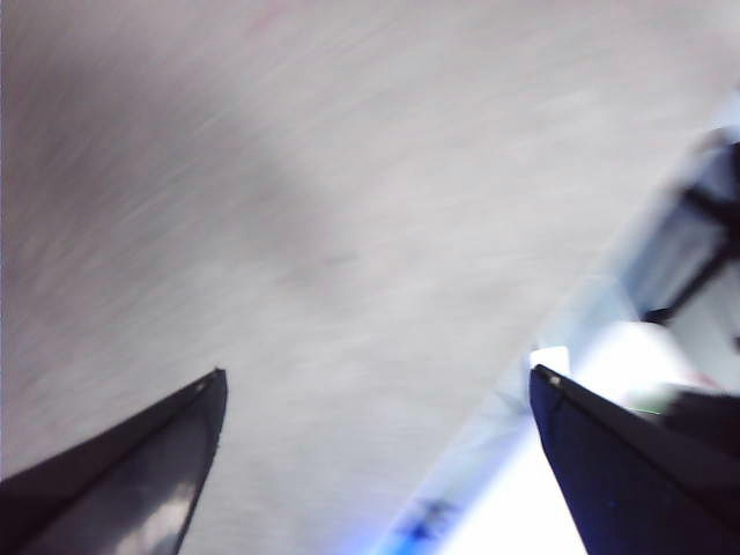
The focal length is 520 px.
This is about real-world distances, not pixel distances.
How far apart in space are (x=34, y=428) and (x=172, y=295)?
7.7 centimetres

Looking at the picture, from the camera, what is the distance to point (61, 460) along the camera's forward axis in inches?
3.39

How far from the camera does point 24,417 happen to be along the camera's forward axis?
0.717 ft

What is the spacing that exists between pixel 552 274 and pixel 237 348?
203 millimetres

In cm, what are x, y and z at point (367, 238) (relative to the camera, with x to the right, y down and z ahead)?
(-0.6, -2.2, 29.2)

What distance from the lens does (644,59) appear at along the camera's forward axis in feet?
1.327

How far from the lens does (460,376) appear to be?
11.96 inches

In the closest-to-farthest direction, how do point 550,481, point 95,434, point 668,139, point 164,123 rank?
point 95,434 → point 164,123 → point 550,481 → point 668,139

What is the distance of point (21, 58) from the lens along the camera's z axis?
0.235 metres

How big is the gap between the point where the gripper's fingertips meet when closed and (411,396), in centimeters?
16.3

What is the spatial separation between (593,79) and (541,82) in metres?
0.049

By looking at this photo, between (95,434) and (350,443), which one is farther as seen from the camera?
(350,443)

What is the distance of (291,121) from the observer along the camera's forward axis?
0.282m

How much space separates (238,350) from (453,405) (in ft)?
0.409

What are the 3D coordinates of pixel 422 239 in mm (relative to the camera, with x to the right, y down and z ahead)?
(26, -22, 306)

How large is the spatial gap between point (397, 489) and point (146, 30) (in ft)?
0.867

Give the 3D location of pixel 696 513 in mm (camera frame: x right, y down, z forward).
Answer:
(45, 34, 75)

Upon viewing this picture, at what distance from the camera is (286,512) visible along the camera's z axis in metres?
0.255

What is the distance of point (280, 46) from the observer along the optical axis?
28.4 cm

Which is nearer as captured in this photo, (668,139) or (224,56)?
(224,56)

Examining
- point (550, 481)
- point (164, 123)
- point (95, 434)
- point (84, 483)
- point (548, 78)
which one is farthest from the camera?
point (548, 78)

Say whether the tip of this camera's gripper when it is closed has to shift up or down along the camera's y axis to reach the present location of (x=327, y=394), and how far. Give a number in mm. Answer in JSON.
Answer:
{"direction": "down", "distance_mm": 34}

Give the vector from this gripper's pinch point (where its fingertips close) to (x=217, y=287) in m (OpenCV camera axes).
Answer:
(-0.078, -0.022, 0.123)

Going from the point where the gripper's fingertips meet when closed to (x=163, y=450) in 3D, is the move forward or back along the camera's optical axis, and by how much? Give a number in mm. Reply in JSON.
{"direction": "back", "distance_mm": 34}

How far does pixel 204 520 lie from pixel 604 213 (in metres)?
0.310

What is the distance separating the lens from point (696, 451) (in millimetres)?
88
